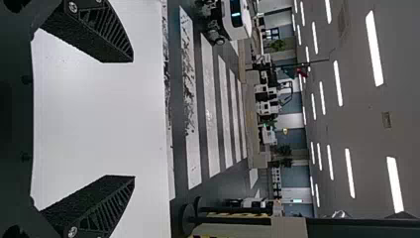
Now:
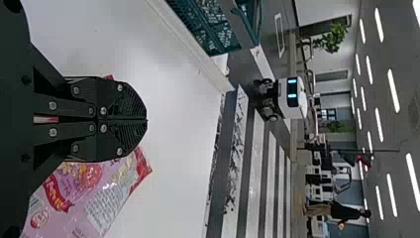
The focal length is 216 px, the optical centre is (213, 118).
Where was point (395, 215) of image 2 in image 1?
[324, 114]
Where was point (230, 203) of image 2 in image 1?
[190, 126]
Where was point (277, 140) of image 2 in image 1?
[226, 63]
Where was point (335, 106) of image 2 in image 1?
[278, 25]
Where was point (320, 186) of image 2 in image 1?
[268, 102]
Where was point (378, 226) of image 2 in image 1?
[312, 126]
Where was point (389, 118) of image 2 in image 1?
[323, 30]
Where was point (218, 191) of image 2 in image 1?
[177, 117]
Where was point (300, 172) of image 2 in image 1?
[250, 92]
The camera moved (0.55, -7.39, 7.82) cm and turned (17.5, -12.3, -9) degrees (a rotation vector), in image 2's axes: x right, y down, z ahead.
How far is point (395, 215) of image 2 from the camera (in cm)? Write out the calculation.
Match in image 1: (324, 114)
Lens distortion: small
Corrected for the turn = (324, 114) rotated by (-17.5, 12.3, 9) degrees = (394, 213)
Disparity in y = 213 − 215 = -2 px, too small to triangulate
Depth by eye ≈ 621.3 cm
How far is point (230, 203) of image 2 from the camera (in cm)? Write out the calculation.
Match in image 1: (190, 126)
Lens distortion: small
Corrected for the turn = (190, 126) rotated by (-17.5, 12.3, 9) degrees = (230, 195)
Disparity in y = 195 − 203 = -8 px, too small to triangulate
Depth by eye ≈ 242.4 cm
